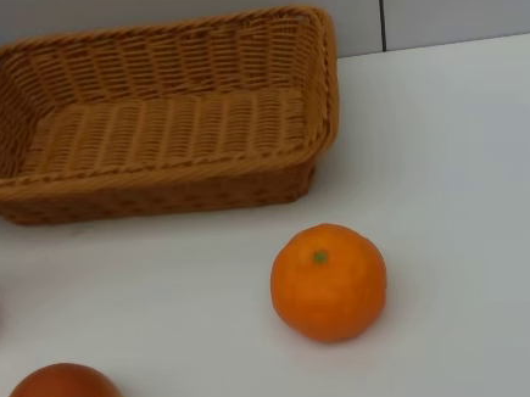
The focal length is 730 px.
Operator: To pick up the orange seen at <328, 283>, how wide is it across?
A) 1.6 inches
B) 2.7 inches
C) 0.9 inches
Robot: B)
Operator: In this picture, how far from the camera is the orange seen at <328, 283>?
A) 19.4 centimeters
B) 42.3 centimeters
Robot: B)
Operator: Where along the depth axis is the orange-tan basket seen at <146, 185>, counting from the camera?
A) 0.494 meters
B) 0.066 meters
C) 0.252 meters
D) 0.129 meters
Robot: A)
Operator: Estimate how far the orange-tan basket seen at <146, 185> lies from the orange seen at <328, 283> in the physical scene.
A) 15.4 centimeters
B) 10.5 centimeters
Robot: A)
